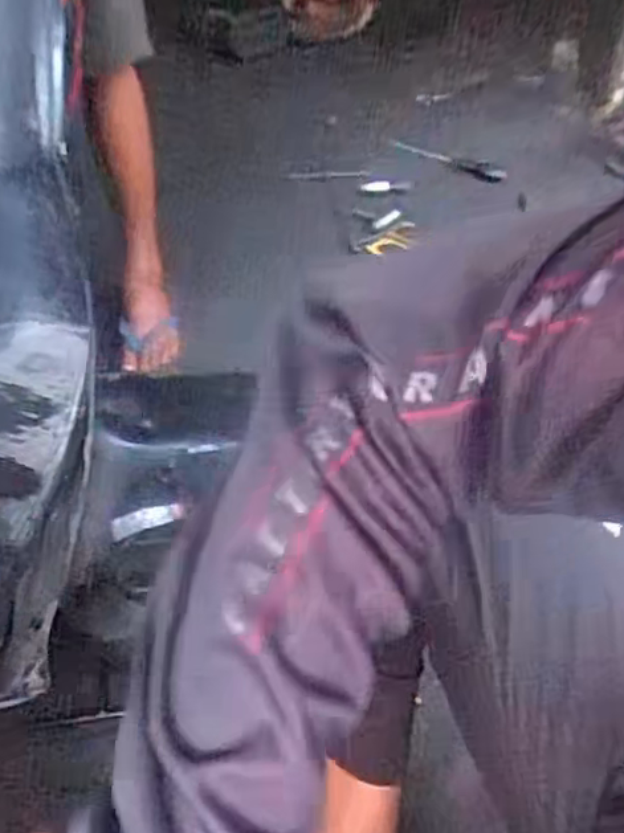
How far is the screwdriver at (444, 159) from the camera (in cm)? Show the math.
Edges: (392, 147), (507, 176)
True size parallel to the image plane ≈ 24.5 cm
Apparent size = √((507 − 392)² + (176 − 147)²) = 119 px
Focal length ≈ 770 px
Distance from the camera = focal length × true size ÷ apparent size = 770 × 24.5 ÷ 119 = 158.5 cm
